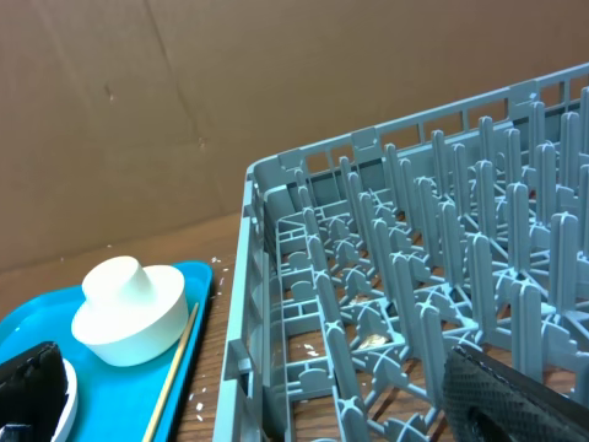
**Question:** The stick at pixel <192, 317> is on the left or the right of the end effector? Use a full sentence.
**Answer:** In this image, the stick at pixel <192, 317> sits on the gripper's left.

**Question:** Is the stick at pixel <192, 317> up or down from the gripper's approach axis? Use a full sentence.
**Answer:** In the end effector's frame, the vertical direction toward the stick at pixel <192, 317> is down.

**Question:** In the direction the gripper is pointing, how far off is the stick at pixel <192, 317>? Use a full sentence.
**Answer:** The axial distance from the jaws to the stick at pixel <192, 317> is 261 millimetres.

